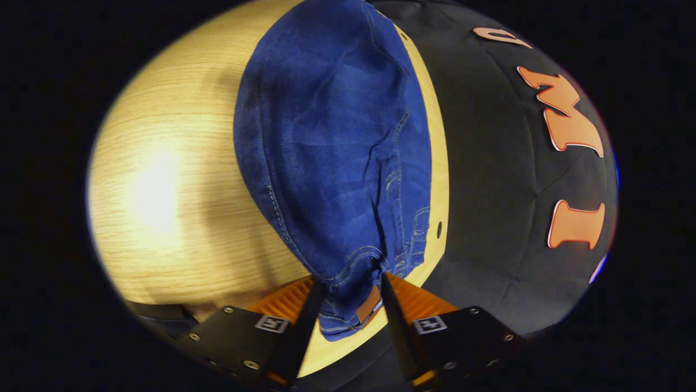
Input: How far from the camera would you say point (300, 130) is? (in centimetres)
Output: Roughly 10.1 cm.
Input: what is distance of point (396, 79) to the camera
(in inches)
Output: Roughly 6.2 in.
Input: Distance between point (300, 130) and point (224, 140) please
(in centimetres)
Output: Roughly 4.7 cm.
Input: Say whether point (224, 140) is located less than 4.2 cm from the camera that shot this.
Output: No.
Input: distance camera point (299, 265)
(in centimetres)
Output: Roughly 11.5 cm.
